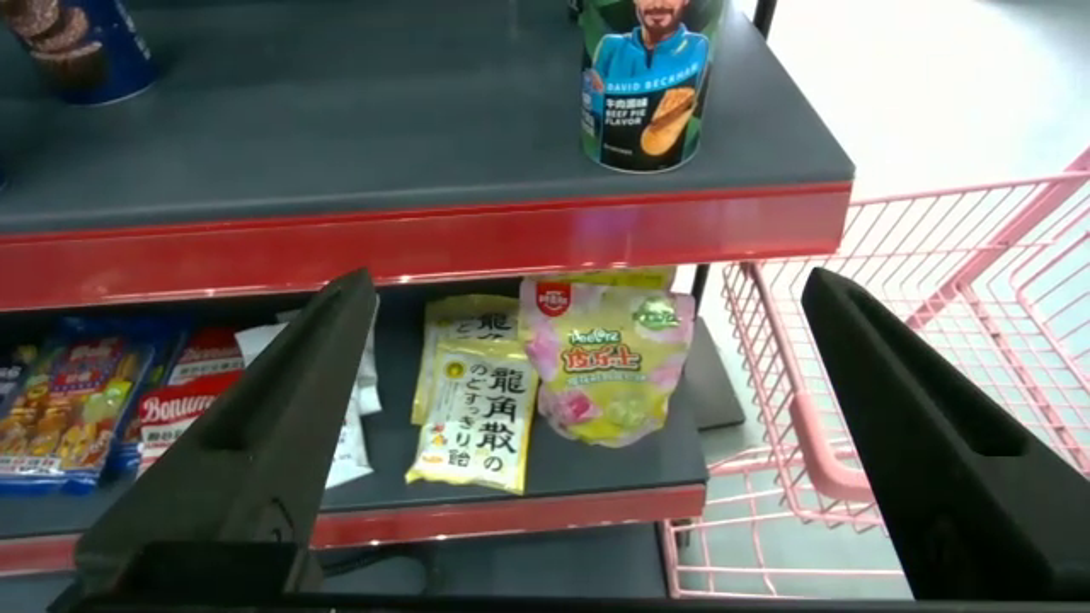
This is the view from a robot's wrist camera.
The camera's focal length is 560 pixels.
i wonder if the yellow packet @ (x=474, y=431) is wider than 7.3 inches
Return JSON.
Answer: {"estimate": false}
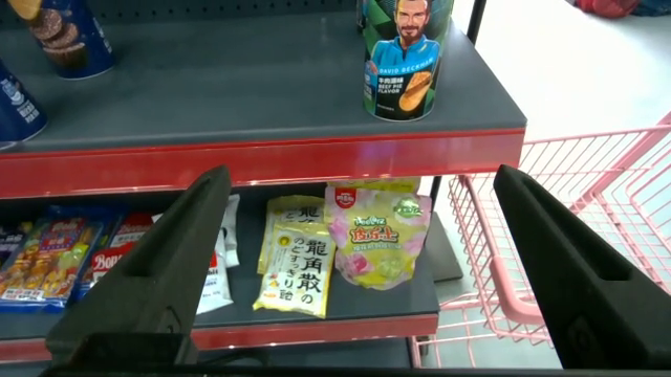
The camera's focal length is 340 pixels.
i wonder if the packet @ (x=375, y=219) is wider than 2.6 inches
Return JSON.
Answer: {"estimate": true}
